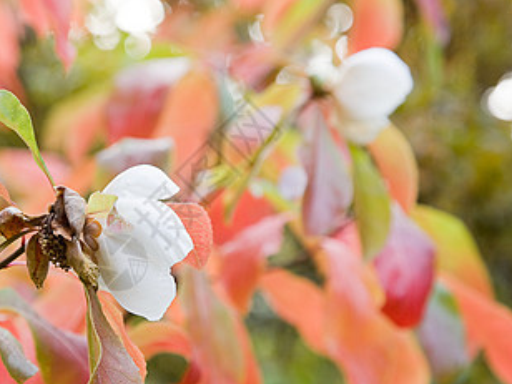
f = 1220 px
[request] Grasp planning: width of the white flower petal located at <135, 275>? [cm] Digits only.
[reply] 1.7
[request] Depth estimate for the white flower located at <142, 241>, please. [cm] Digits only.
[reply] 35.7
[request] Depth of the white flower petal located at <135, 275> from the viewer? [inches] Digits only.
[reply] 14.2
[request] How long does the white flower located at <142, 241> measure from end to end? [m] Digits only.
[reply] 0.044
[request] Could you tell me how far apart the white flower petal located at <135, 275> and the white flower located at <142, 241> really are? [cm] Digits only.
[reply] 1.1
